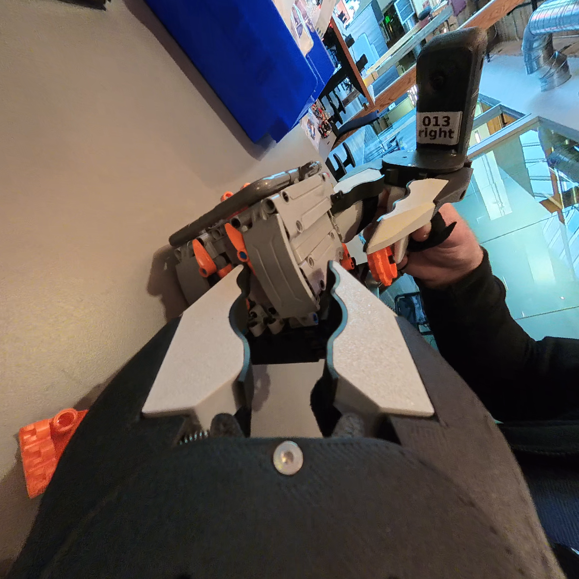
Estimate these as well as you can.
The z-distance from the camera to the spot at pixel (100, 492) is 4.8 cm.
For the spot at pixel (322, 413) versus the spot at pixel (263, 175), closer to the camera is the spot at pixel (322, 413).
Seen from the camera, the spot at pixel (243, 136) lies at a depth of 30.1 cm.
Looking through the camera, the spot at pixel (98, 109) is about 16.6 cm away.
The distance from the camera to the spot at pixel (190, 199) comes out to 20.1 cm.
The distance between the lens and the spot at pixel (561, 48) is 322.3 cm.
